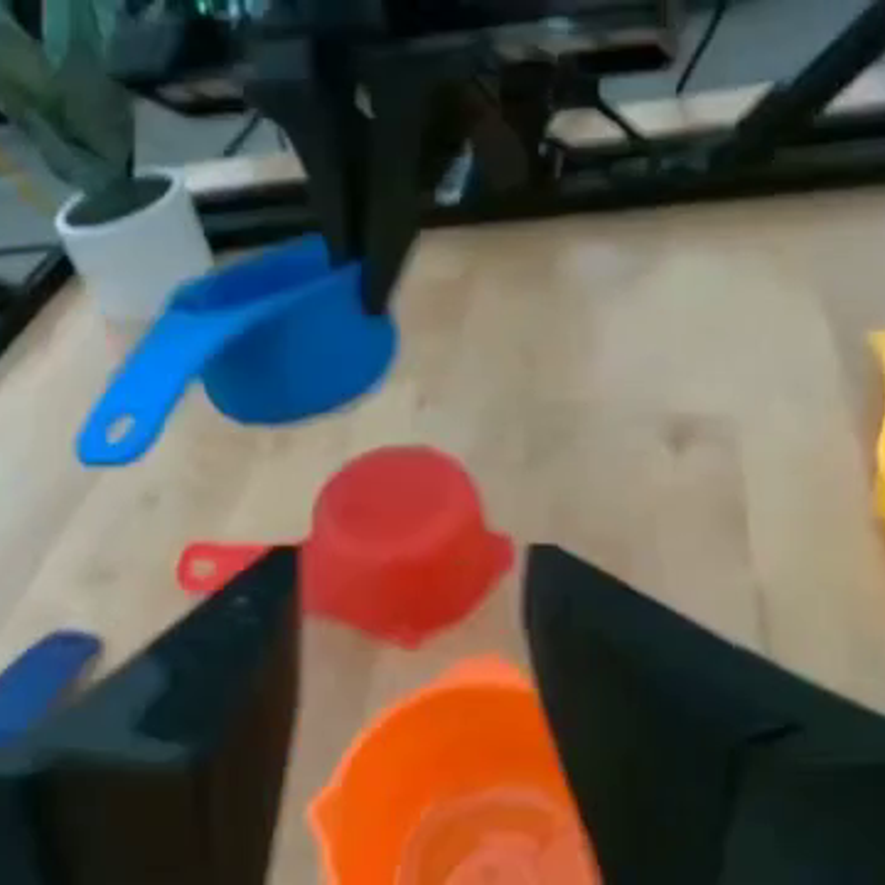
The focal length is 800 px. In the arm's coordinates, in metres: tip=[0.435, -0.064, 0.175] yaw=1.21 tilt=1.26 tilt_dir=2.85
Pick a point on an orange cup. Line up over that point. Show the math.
Orange cup: pixel (463, 785)
Where the gripper would land: below the image
Error right in the image ~ -0.010 m
Error up in the image ~ 0.064 m
Image right, in the arm's axes = (cos(yaw), sin(yaw)) = (cos(1.21), sin(1.21)) = (0.353, 0.936)
Image up, in the arm's axes = (-sin(yaw), cos(yaw)) = (-0.936, 0.353)
Move = error right * image right + error up * image up = -0.010 * (0.353, 0.936) + 0.064 * (-0.936, 0.353) = (-0.063, 0.013) m
New position = tip + move = (0.435, -0.064) + (-0.063, 0.013) = (0.372, -0.051) m
Length of the move = sqrt((-0.063)**2 + 0.013**2) = 0.064 m
Already lined up (within 0.02 m)? 0.064 >= 0.02, so no
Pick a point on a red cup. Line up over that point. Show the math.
Red cup: pixel (394, 542)
Where the gripper would land: below the image
Error right in the image ~ -0.023 m
Error up in the image ~ 0.145 m
Image right, in the arm's axes = (cos(yaw), sin(yaw)) = (cos(1.21), sin(1.21)) = (0.353, 0.936)
Image up, in the arm's axes = (-sin(yaw), cos(yaw)) = (-0.936, 0.353)
Move = error right * image right + error up * image up = -0.023 * (0.353, 0.936) + 0.145 * (-0.936, 0.353) = (-0.144, 0.030) m
New position = tip + move = (0.435, -0.064) + (-0.144, 0.030) = (0.291, -0.034) m
Length of the move = sqrt((-0.144)**2 + 0.030**2) = 0.147 m
Already lined up (within 0.02 m)? 0.147 >= 0.02, so no
